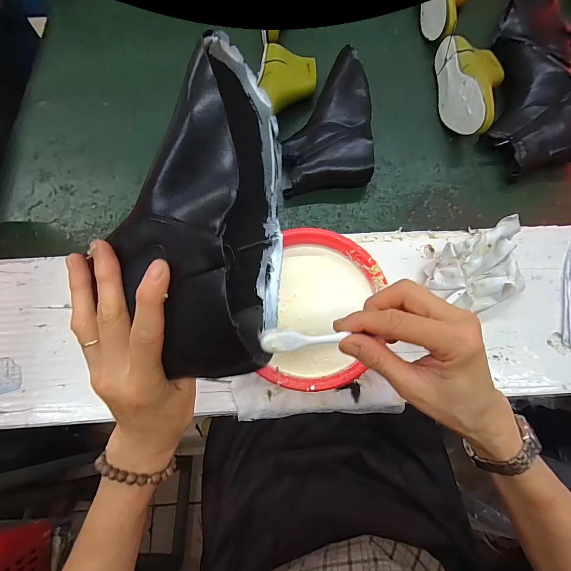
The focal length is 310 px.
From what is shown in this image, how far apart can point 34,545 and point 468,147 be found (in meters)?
0.89

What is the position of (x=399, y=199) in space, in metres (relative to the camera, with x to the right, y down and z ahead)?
(0.194, -0.147, 0.537)

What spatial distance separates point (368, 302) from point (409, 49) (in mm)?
673

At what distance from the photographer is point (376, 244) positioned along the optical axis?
0.47 meters

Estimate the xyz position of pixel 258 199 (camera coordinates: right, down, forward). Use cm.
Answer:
(-2.4, -7.8, 28.2)

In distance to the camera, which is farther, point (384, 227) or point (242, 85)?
point (384, 227)

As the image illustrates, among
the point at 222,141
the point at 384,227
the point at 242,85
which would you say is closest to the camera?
the point at 222,141

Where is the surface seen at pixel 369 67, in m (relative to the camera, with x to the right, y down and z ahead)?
(0.172, -0.445, 0.643)

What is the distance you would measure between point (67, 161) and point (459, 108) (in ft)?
2.35

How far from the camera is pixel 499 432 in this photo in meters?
0.23

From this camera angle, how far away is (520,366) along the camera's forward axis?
0.42 meters

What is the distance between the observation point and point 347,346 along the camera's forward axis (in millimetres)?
239

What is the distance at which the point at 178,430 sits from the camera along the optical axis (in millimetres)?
253

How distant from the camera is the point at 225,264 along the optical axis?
184 mm

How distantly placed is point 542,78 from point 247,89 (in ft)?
2.04

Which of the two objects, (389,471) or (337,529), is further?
(389,471)

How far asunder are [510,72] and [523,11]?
20.3 cm

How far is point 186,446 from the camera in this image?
0.56m

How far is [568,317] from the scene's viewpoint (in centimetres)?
43.4

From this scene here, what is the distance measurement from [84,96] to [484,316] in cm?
82.9

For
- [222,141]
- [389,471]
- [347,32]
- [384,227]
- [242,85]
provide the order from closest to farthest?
[222,141] → [242,85] → [389,471] → [384,227] → [347,32]

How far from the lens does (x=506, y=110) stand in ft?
1.92
